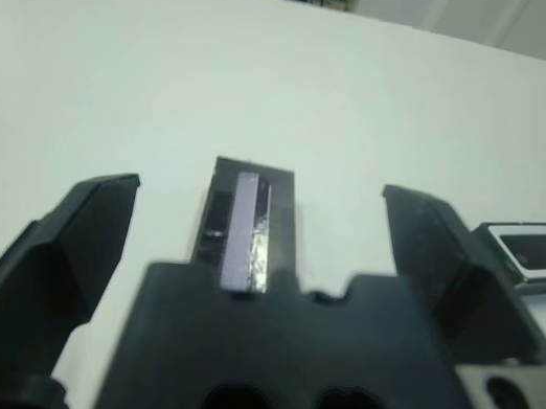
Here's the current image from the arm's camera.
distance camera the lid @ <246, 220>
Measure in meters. around 0.170 m
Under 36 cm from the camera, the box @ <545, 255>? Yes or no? yes
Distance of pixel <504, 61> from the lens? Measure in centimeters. around 61.7 cm
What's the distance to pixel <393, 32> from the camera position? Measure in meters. around 0.573 m
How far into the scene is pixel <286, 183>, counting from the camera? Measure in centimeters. around 19.7 cm
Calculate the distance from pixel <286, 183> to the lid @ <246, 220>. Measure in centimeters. around 4.2 cm
